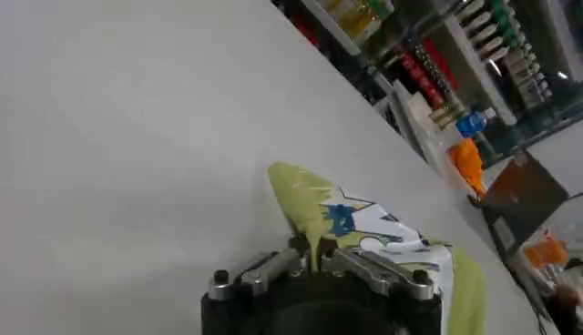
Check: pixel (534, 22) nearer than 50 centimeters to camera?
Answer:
nope
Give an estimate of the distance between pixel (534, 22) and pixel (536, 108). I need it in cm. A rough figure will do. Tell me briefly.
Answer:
The distance of pixel (534, 22) from pixel (536, 108) is about 48 centimeters.
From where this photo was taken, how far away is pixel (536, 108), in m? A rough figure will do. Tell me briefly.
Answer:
The distance from the camera to pixel (536, 108) is 1.58 meters.
